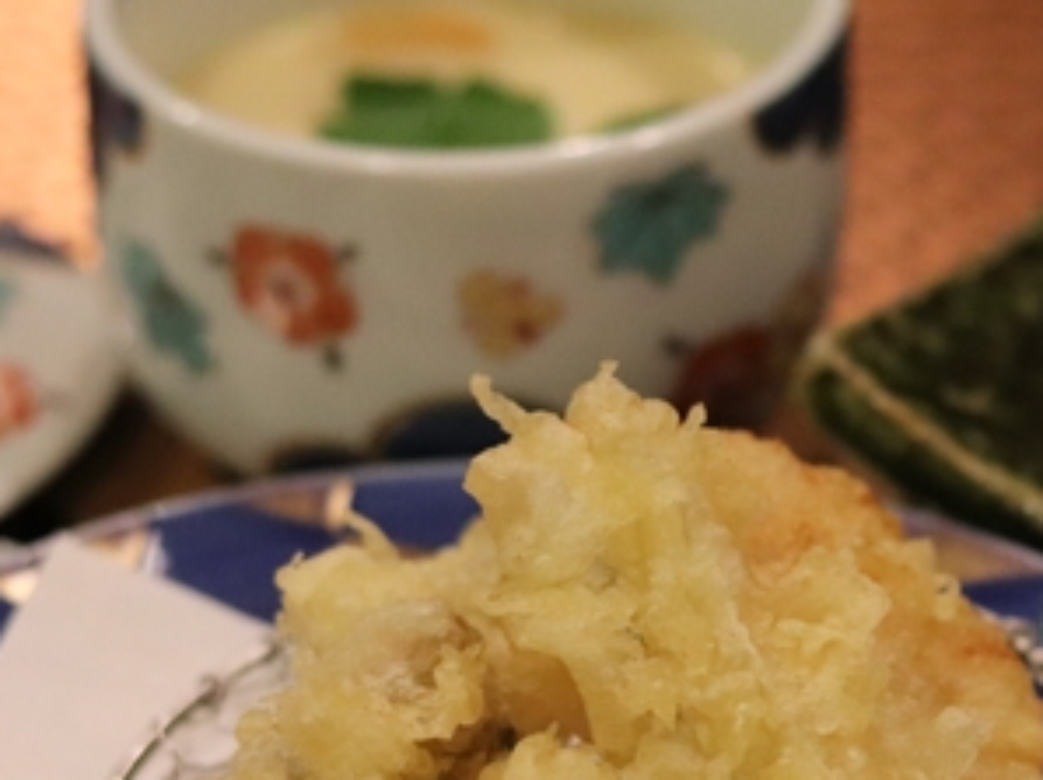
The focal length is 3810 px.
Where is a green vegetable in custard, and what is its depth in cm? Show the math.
Position in the image: (435, 113)
Endpoints: (320, 124), (551, 120)
Span in the image = √((551 − 320)² + (124 − 120)²) = 231 px
Physical span ≈ 3.0 cm
Distance from the camera = focal length × physical span ÷ span in the image = 3810 × 3.0 ÷ 231 = 49.5 cm
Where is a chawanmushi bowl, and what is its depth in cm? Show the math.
Position in the image: (463, 236)
Endpoints: (99, 215), (841, 68)
Span in the image = √((841 − 99)² + (215 − 68)²) = 756 px
Physical span ≈ 9.4 cm
Distance from the camera = focal length × physical span ÷ span in the image = 3810 × 9.4 ÷ 756 = 47.4 cm
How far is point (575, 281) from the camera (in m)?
0.464
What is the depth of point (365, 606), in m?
0.391
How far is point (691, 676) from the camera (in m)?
0.373
